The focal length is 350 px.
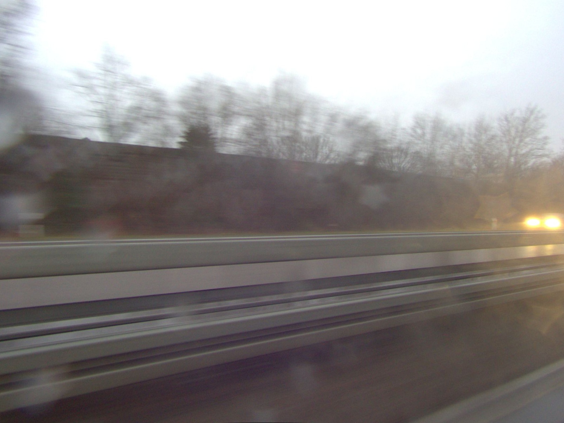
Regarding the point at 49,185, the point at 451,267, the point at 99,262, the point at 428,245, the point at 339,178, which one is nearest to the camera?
the point at 99,262

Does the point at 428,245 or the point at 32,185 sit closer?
the point at 428,245

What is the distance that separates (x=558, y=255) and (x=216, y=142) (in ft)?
54.8

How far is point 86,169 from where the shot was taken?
17557 millimetres

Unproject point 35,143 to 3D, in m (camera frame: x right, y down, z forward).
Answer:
(-12.76, -3.37, 17.46)

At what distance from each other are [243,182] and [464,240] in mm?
18514

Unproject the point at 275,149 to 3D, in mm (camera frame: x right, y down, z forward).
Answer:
(-434, -3922, 22750)

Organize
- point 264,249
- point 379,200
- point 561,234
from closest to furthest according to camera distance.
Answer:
point 264,249 < point 561,234 < point 379,200

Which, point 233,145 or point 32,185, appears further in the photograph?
point 233,145

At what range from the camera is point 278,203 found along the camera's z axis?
871 inches

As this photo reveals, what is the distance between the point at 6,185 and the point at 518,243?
22.3m

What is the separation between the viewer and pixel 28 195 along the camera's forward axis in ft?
56.7

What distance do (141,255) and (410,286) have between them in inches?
130

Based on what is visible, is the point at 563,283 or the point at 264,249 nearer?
the point at 264,249

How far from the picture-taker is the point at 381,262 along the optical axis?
3.63 metres

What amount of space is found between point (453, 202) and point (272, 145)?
757 inches

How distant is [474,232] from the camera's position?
14.9ft

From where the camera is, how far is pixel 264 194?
1037 inches

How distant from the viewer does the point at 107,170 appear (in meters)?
21.8

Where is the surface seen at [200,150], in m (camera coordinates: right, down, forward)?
(-5.47, -3.91, 22.92)

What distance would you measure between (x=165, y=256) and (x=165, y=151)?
75.3ft

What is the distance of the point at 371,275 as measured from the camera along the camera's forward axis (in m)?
4.28

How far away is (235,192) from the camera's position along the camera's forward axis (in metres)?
25.3
